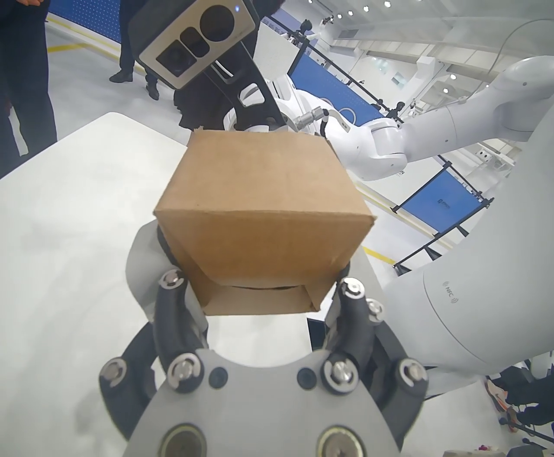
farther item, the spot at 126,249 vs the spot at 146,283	spot at 126,249
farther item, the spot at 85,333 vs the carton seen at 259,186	spot at 85,333
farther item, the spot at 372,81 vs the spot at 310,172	spot at 372,81
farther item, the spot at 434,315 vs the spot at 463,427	spot at 463,427
